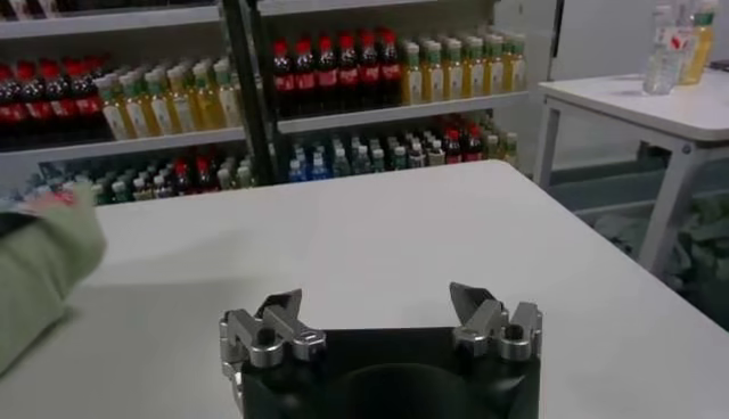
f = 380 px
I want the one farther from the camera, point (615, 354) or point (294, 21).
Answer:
Point (294, 21).
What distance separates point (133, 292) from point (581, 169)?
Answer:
~244.3 centimeters.
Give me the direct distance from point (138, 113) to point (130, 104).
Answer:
~3.4 centimeters.
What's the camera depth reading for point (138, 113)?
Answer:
~121.0 centimeters.
